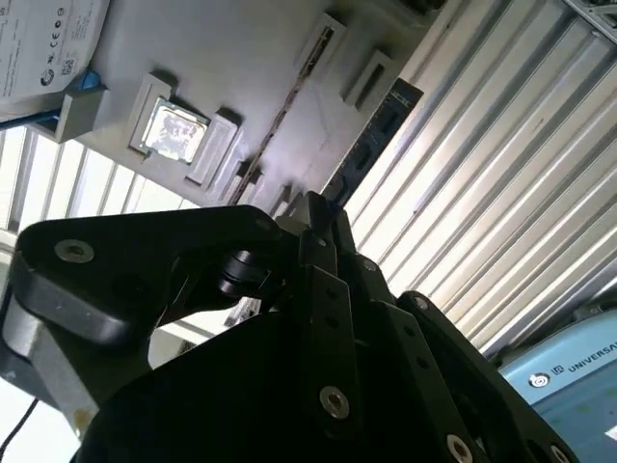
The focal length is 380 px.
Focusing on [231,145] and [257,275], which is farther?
[231,145]

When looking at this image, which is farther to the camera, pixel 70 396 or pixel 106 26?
pixel 106 26

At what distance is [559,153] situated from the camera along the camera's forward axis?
0.869ft

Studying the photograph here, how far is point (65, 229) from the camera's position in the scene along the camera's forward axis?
0.248 ft

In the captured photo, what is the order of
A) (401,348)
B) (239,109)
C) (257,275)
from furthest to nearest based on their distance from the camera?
(239,109) → (257,275) → (401,348)

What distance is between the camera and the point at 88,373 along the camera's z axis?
0.203 feet

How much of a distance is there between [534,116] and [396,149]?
3.66 inches

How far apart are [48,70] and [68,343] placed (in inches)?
7.61

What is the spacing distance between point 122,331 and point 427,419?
5.5cm

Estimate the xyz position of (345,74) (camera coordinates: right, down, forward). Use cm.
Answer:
(2.4, -9.8, 23.7)

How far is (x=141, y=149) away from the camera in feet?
0.846

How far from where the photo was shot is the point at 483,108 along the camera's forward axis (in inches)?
9.94

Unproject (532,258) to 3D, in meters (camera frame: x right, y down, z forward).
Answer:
(0.182, 0.023, 0.305)

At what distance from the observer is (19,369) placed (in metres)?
0.072

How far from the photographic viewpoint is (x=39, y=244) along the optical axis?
0.070 metres

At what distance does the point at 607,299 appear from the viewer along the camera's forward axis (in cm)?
31.9

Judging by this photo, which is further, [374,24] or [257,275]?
[374,24]

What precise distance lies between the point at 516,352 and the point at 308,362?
34.5 centimetres

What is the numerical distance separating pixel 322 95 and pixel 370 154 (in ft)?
0.396

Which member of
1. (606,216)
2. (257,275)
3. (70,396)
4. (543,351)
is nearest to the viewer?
(70,396)

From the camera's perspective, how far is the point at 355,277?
0.115 m

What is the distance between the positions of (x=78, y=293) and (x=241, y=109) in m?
0.206

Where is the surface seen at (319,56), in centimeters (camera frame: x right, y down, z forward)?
(0.7, -10.3, 22.4)
